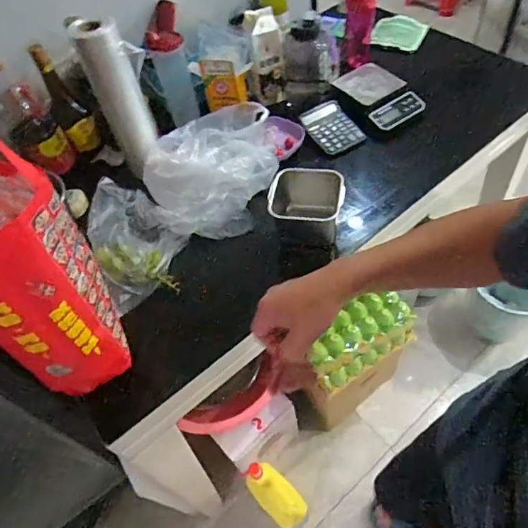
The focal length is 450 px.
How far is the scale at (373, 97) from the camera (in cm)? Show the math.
Edges: (345, 74), (412, 120)
True size ≈ 20.8 cm
Apparent size = √((412 − 345)² + (120 − 74)²) = 81 px
Depth = focal length × true size / apparent size = 450 × 20.8 / 81 = 115.6 cm
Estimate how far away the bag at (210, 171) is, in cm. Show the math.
Edges: (143, 169), (278, 169)
True size ≈ 29.7 cm
Apparent size = 278 − 143 = 135 px
Depth = focal length × true size / apparent size = 450 × 29.7 / 135 = 99.0 cm
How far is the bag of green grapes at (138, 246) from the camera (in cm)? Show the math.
Edges: (103, 178), (152, 294)
True size ≈ 25.4 cm
Apparent size = √((152 − 103)² + (294 − 178)²) = 126 px
Depth = focal length × true size / apparent size = 450 × 25.4 / 126 = 90.7 cm
